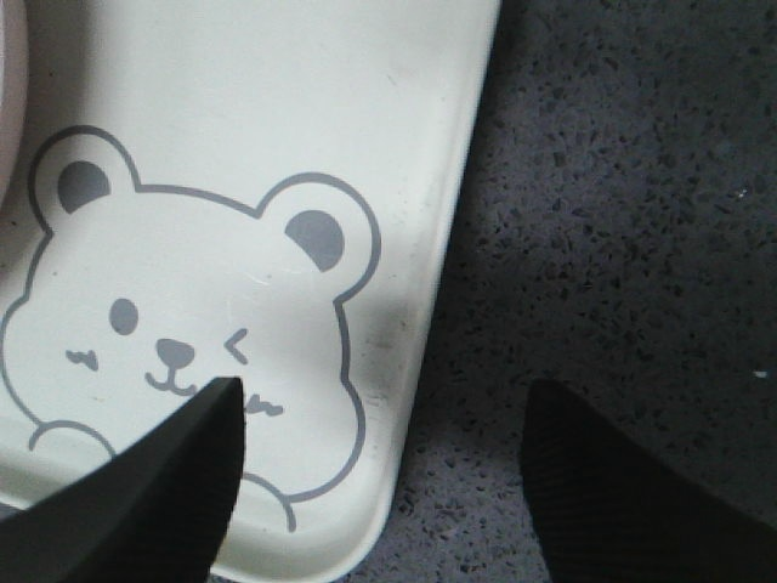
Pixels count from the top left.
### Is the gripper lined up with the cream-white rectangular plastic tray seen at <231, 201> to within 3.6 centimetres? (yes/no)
no

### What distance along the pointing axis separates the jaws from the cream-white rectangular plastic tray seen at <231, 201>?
5.3 centimetres

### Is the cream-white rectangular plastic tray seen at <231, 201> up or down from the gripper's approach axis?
up

